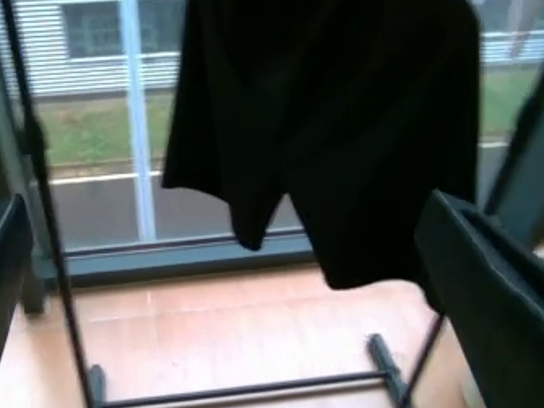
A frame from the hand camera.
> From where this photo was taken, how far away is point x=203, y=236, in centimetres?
160.1 cm
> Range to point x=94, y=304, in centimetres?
141.6 cm
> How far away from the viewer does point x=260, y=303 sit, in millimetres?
1499 mm
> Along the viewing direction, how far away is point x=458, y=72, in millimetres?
588 mm
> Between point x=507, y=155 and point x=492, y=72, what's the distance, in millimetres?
332 mm
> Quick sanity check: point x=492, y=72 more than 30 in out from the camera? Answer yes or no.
yes
